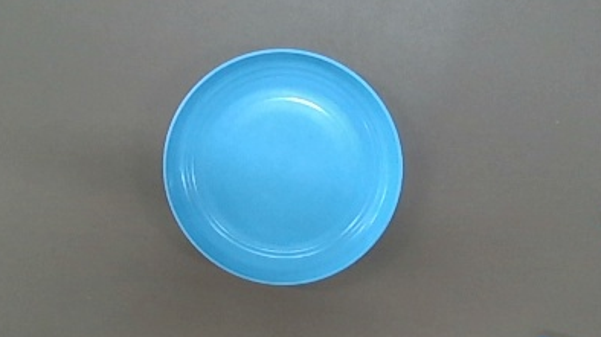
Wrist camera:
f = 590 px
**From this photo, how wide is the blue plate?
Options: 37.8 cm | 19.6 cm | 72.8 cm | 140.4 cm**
19.6 cm

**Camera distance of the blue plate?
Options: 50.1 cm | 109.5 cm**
50.1 cm

